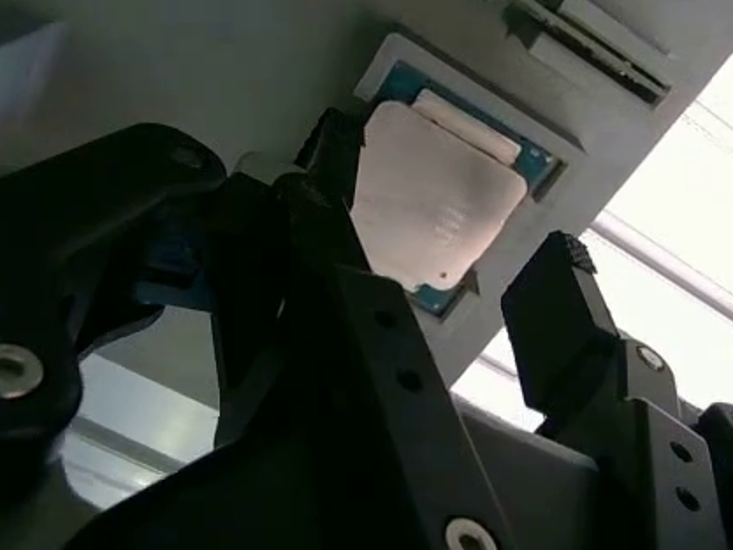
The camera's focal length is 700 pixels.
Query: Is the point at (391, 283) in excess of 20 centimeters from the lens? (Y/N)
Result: N
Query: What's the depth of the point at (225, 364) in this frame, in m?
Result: roughly 0.107 meters
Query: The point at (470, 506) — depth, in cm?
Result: roughly 6.8 centimeters
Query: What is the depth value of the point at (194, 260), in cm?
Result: roughly 10.8 centimeters
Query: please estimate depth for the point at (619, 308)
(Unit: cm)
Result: roughly 21.0 centimeters
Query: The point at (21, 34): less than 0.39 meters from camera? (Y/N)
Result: Y
